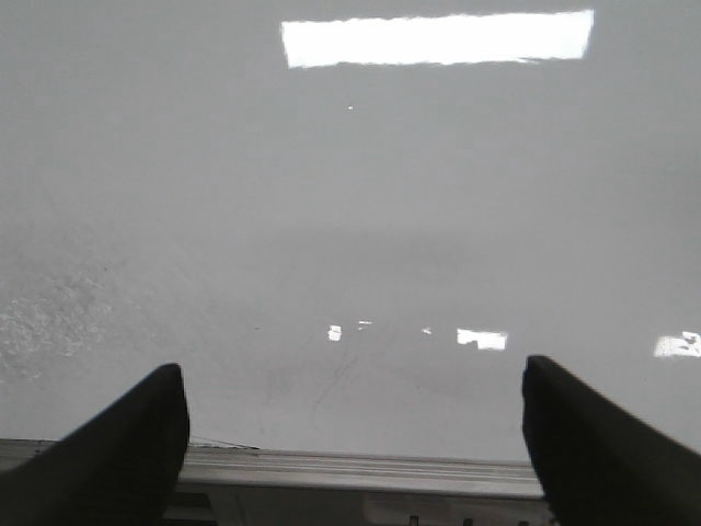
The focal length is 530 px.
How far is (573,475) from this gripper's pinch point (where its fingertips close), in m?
0.045

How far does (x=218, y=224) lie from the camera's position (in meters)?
0.322

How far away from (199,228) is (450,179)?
0.152 m

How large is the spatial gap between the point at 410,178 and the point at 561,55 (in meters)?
0.109

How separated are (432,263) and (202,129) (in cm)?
15.9

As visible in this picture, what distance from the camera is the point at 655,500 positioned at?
0.215 feet

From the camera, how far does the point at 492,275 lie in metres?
0.305

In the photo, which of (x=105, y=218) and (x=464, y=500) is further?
(x=105, y=218)

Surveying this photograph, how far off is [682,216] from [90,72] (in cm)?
35.6

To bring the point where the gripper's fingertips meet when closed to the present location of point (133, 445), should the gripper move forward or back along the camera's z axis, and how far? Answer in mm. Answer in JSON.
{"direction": "back", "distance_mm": 32}

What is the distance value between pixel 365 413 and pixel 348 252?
0.093 m

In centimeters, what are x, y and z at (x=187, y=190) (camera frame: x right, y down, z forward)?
(-10.1, -3.7, 32.5)

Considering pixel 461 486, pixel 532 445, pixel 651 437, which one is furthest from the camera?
pixel 461 486

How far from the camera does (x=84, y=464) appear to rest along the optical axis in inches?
3.03

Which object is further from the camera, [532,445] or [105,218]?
[105,218]

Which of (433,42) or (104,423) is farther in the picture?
(433,42)

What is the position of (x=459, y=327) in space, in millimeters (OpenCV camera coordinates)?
(60, 43, 305)

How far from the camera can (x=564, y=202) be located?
0.993 ft

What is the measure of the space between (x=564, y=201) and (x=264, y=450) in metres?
0.223

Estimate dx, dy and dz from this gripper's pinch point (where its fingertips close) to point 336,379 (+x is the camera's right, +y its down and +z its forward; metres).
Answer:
(-0.011, 0.042, 0.193)

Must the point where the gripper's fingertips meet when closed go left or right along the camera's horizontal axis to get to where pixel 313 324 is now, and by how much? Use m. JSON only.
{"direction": "left", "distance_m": 0.025}

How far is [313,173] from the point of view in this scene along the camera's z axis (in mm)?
318

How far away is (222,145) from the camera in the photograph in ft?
1.061

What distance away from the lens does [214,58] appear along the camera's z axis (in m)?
0.325

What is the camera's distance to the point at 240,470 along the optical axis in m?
0.308

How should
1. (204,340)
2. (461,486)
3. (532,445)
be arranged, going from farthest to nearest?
(204,340) > (461,486) > (532,445)

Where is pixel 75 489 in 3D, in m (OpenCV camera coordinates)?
(-0.037, 0.031, 0.071)
